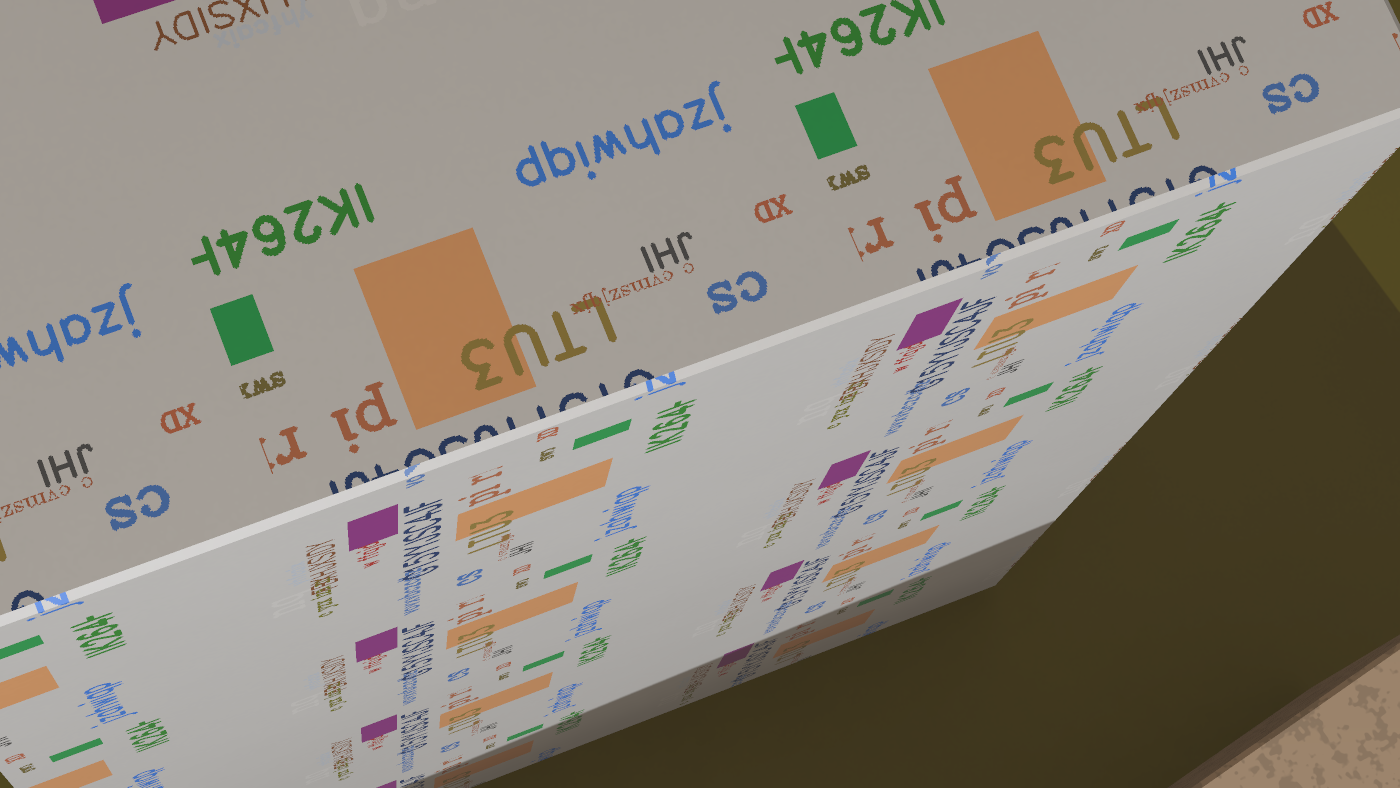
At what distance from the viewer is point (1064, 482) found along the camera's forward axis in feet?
1.405

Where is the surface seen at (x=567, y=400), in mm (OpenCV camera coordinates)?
(-12, 1, 274)

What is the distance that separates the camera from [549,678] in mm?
413

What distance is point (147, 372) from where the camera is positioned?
0.271 meters

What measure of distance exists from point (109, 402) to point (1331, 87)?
121 mm

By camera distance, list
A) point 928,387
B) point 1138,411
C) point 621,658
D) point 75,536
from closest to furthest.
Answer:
point 75,536 → point 928,387 → point 1138,411 → point 621,658

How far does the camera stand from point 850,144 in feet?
0.931

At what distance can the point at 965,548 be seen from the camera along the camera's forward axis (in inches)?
17.79

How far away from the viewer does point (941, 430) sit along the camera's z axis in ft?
1.156

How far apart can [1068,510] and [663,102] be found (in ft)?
0.802

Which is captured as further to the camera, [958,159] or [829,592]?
[829,592]

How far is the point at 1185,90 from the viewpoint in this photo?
28.9 cm

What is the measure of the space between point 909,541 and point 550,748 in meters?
0.087

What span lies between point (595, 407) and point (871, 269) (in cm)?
2.9

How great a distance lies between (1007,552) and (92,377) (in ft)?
0.757

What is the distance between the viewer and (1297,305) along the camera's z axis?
0.527 metres

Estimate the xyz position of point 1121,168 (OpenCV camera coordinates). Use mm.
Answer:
(40, -22, 286)

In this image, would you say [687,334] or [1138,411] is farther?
[1138,411]

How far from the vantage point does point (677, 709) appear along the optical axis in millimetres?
497

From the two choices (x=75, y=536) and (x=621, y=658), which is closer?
(x=75, y=536)

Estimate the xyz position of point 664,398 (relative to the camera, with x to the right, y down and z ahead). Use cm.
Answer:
(-0.3, 0.0, 28.1)

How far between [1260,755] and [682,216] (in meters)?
0.174

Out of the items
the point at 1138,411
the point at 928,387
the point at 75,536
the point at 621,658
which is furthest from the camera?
the point at 621,658
